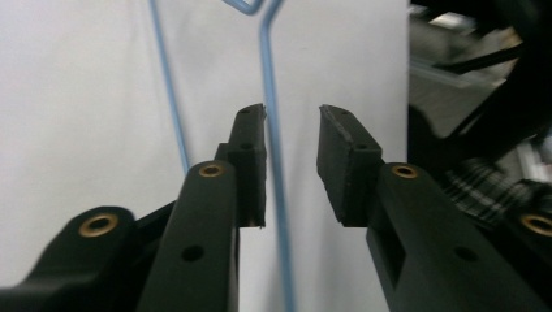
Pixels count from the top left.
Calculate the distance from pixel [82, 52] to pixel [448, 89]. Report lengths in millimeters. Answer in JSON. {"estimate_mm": 1481}
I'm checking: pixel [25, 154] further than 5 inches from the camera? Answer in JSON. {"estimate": true}
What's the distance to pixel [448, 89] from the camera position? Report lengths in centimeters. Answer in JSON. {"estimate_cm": 131.7}
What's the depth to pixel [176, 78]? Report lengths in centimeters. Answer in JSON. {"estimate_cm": 22.2}
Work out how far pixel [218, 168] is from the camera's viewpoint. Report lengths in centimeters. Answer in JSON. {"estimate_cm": 7.7}
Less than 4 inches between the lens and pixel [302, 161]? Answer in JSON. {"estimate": false}
